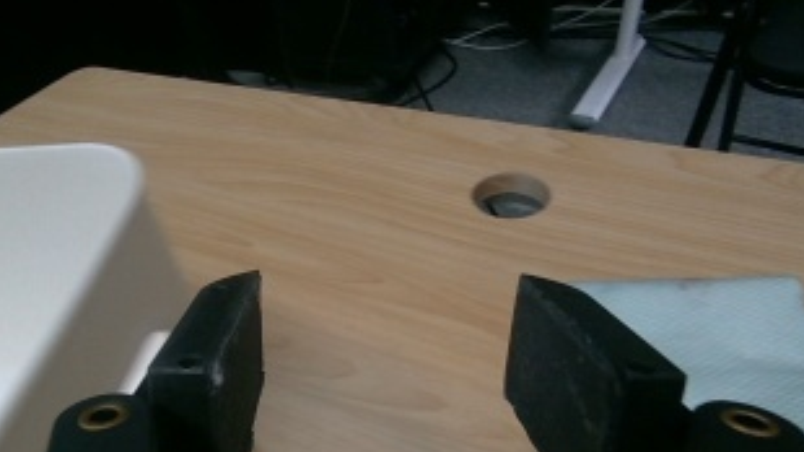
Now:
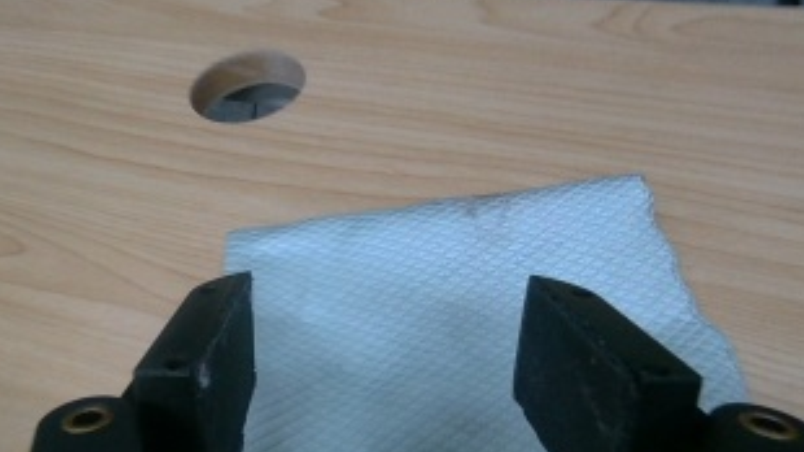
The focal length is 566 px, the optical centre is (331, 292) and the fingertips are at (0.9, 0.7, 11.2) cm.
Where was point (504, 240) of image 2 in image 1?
[705, 305]
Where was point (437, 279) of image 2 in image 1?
[662, 322]
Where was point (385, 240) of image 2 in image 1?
[628, 297]
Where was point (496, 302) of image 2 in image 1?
[698, 341]
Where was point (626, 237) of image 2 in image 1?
[785, 311]
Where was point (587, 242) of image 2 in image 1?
[759, 312]
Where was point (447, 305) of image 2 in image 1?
[667, 339]
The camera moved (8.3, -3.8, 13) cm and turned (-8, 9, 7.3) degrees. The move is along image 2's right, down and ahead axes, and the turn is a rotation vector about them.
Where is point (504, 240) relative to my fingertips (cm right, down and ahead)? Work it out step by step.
Match in image 1: (705, 305)
Lens distortion: small
Without the rotation = (705, 305) rotated by (8, -9, -7.3) degrees = (586, 189)
Shift in x = 586 − 504 = 82 px
Pixels from centre = 586 − 331 = 255 px
Depth = (focal length × move right − pixels from centre × move ahead) / shift = (566 × 8.3 − 255 × 13) / 82 = (4697.8 − 3315) / 82 = 1382.8 / 82 = 16.9 cm
Right of the camera = (x − centre x) × depth / focal length = (504 − 331) × 16.9 / 566 = 5.2 cm
Down from the camera = (y − centre y) × depth / focal length = (240 − 292) × 16.9 / 566 = -1.6 cm
Offset = (right, down, depth) − fingertips = (5.2, -1.6, 16.9) − (0.9, 0.7, 11.2) = (4.3, -2.3, 5.7) cm
Between the fingers? no
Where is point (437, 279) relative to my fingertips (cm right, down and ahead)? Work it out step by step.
Match in image 1: (662, 322)
Lens distortion: small
Without the rotation = (662, 322) rotated by (8, -9, -7.3) degrees = (550, 209)
Shift in x = 550 − 437 = 113 px
Pixels from centre = 550 − 331 = 219 px
Depth = (focal length × move right − pixels from centre × move ahead) / shift = (566 × 8.3 − 219 × 13) / 113 = (4697.8 − 2847) / 113 = 1850.8 / 113 = 16.4 cm
Right of the camera = (x − centre x) × depth / focal length = (437 − 331) × 16.4 / 566 = 3.1 cm
Down from the camera = (y − centre y) × depth / focal length = (279 − 292) × 16.4 / 566 = -0.4 cm
Offset = (right, down, depth) − fingertips = (3.1, -0.4, 16.4) − (0.9, 0.7, 11.2) = (2.2, -1.1, 5.2) cm
Between the fingers? no
